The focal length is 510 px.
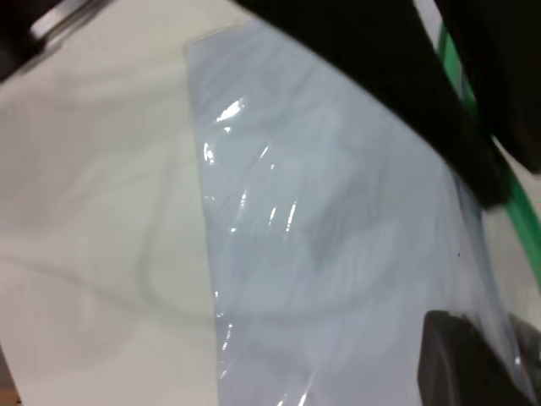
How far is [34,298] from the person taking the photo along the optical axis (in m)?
0.36

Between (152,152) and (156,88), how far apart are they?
0.164 feet

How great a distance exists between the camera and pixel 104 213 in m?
0.36

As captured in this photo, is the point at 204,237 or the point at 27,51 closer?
the point at 204,237

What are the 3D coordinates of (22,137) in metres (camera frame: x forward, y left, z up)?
(0.411, 0.193, 0.055)

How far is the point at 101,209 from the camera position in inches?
14.12

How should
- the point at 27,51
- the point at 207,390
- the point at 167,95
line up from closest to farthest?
the point at 207,390 < the point at 167,95 < the point at 27,51

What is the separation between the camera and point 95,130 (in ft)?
1.26

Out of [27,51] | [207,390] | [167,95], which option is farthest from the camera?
[27,51]

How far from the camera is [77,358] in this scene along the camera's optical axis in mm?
329

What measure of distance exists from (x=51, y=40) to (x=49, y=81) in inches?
1.69

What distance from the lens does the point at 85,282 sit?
13.56 inches

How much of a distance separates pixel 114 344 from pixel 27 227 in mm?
121

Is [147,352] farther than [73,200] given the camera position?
No

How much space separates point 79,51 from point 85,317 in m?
0.21

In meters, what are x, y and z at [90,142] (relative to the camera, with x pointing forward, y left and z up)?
(0.381, 0.129, 0.048)

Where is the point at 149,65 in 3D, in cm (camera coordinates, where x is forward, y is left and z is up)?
(38.1, 8.6, 10.5)

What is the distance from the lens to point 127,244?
13.43 inches

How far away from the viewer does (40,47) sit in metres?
0.44

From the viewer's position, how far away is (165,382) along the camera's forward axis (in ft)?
0.99

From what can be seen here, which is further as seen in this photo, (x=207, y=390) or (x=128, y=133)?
(x=128, y=133)

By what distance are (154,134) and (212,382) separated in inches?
6.81
